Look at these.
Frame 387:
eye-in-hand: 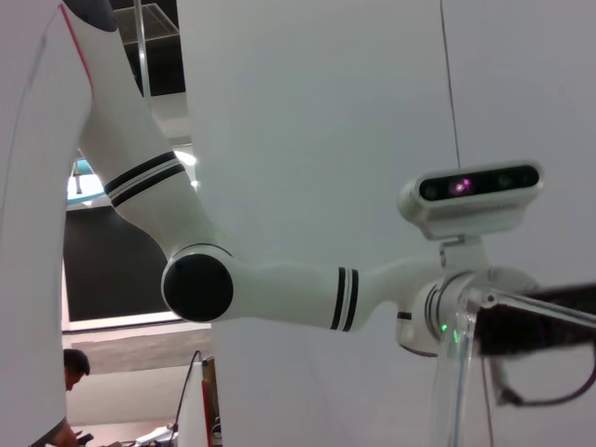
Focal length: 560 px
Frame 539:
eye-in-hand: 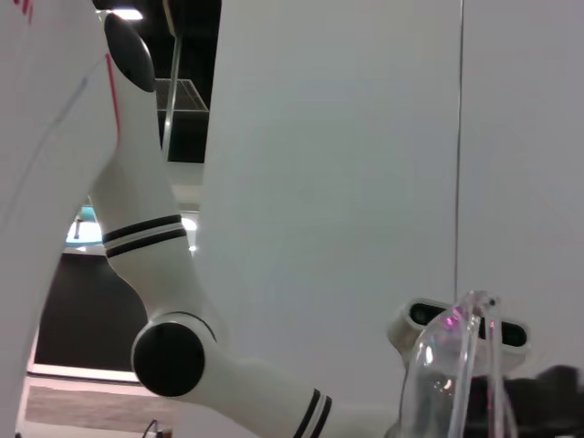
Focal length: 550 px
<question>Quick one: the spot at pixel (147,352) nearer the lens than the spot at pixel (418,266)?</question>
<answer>yes</answer>
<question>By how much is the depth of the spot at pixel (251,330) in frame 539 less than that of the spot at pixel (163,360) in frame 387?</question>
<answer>147 inches</answer>
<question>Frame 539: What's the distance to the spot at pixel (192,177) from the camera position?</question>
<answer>183 inches</answer>
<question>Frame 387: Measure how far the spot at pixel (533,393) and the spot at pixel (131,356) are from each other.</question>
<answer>174 inches</answer>
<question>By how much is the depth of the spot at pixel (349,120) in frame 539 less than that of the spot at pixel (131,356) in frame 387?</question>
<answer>153 inches</answer>
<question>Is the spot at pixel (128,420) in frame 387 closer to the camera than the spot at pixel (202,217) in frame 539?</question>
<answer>no</answer>
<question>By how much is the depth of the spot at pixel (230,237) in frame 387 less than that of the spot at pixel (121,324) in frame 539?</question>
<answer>168 inches</answer>
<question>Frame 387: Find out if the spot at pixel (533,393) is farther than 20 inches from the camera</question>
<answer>yes</answer>
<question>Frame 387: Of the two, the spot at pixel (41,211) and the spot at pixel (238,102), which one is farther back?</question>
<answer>the spot at pixel (238,102)</answer>
